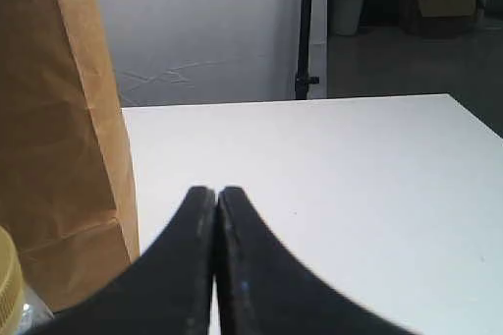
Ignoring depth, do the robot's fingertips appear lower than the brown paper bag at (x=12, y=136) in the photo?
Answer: Yes.
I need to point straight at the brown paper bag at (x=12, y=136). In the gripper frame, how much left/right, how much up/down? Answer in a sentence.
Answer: Move 12.1 cm left and 4.5 cm down.
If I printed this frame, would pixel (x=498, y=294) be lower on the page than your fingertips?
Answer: Yes.
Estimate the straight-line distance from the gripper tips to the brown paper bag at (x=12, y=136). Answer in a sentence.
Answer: That's about 21.8 cm.
